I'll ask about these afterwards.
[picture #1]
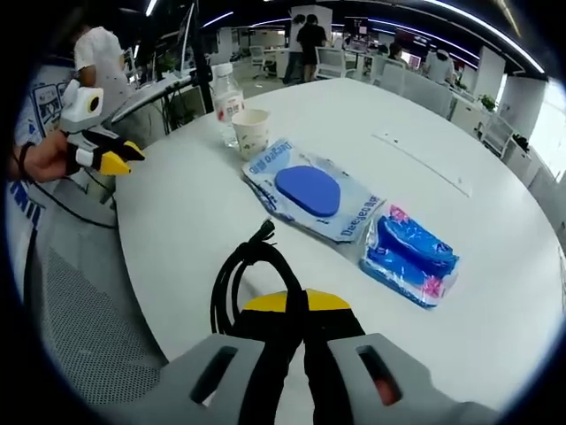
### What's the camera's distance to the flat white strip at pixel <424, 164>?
344 millimeters.

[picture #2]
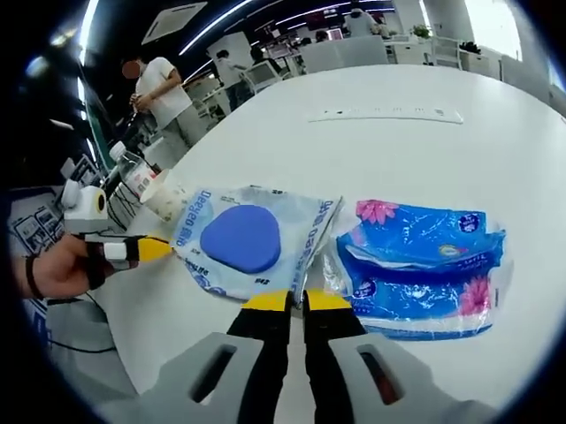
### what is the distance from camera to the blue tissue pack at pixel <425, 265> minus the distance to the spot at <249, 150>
-259 millimeters.

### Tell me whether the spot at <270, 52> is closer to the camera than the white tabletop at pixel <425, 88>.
No.

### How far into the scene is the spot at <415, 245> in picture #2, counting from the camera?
115 millimeters.

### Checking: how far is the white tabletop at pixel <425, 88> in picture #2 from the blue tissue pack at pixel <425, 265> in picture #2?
459 millimeters.

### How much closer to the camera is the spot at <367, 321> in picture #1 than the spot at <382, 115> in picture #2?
102 millimeters.

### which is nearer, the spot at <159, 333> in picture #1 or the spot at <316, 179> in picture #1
The spot at <159, 333> in picture #1.

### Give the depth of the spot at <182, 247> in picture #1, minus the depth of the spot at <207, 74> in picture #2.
-3455 millimeters.

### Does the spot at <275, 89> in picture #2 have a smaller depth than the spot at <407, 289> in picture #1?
No.

